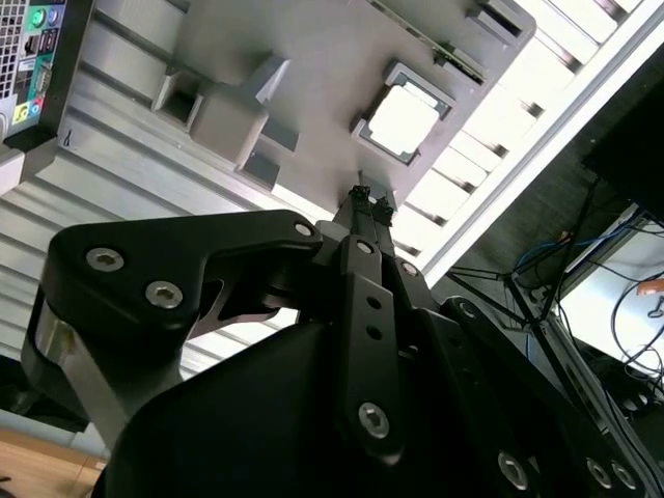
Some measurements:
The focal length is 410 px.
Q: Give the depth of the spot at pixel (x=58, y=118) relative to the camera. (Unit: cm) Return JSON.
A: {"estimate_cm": 31.9}
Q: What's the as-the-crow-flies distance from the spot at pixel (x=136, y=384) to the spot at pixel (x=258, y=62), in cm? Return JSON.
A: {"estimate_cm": 28.7}
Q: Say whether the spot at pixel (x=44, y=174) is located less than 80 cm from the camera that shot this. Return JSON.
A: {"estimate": true}
